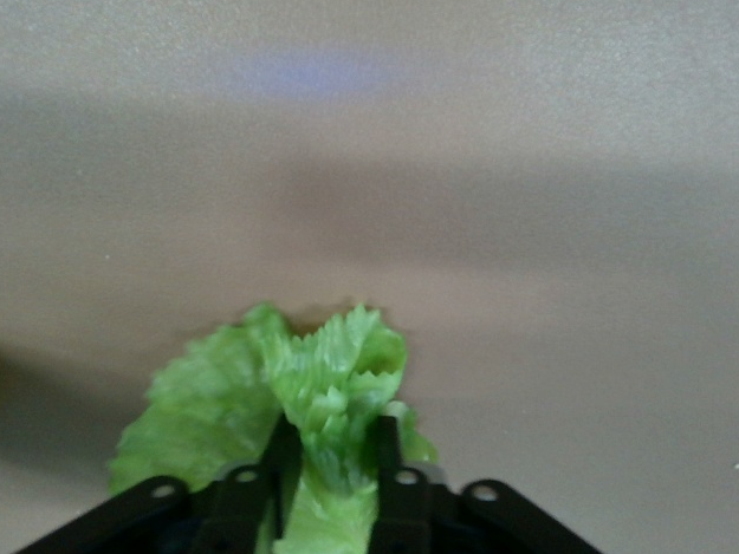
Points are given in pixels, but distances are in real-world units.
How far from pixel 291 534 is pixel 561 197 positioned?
13.4 centimetres

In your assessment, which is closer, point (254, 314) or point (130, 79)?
point (130, 79)

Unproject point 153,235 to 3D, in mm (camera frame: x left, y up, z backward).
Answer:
(64, 12, -135)

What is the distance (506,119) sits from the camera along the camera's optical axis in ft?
0.421

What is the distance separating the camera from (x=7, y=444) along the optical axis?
0.159 m

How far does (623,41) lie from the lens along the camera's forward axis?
12.3 centimetres

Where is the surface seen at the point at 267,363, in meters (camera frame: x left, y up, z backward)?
(0.031, -0.026, -0.139)

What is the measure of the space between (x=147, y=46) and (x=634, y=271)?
15.7 cm

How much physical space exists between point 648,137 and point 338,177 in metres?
0.091

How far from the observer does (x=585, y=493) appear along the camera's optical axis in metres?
0.181

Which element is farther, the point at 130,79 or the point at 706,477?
the point at 706,477

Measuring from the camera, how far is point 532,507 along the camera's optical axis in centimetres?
10.4

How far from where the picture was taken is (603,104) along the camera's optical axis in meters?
0.128

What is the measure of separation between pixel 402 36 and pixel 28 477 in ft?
0.639

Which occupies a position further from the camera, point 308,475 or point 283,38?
point 308,475

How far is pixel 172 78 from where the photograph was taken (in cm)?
12.0

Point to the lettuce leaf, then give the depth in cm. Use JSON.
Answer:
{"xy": [245, 399], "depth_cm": 14.4}

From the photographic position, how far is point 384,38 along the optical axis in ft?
0.392
